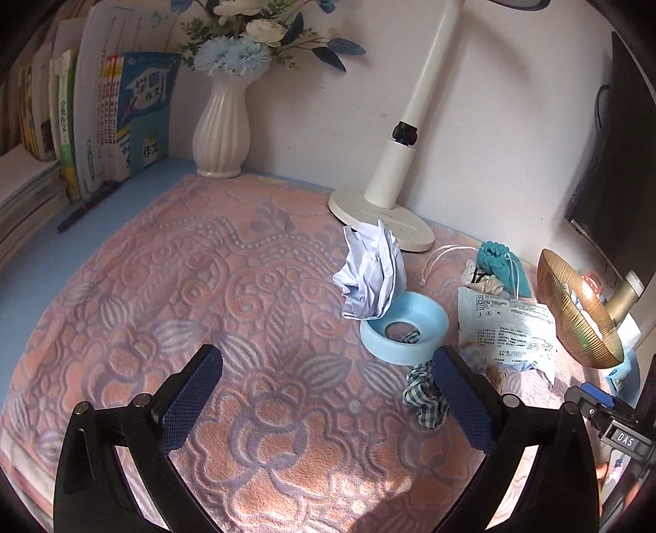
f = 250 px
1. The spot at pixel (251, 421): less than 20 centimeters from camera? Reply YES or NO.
YES
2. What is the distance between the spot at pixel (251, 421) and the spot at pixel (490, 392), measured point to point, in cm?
11.9 centimeters
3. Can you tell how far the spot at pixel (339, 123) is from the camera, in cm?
35.7 centimeters
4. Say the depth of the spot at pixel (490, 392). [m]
0.064 meters
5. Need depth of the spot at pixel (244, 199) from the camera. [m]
0.288 meters
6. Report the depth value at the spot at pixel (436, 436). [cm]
13.6 centimeters
